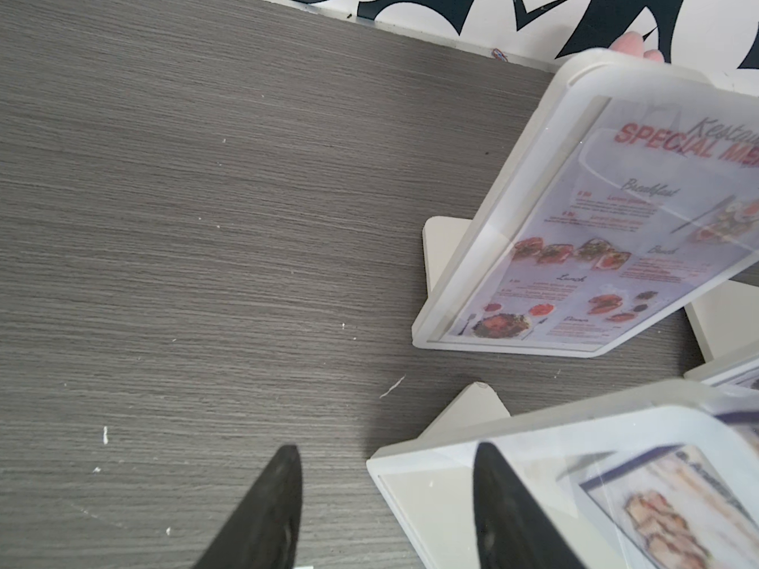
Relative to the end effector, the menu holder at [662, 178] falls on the right.
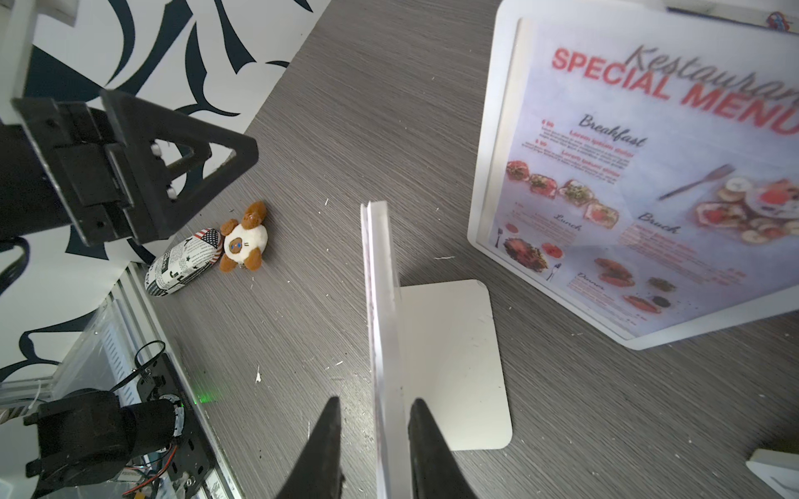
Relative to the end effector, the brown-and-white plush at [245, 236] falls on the left.
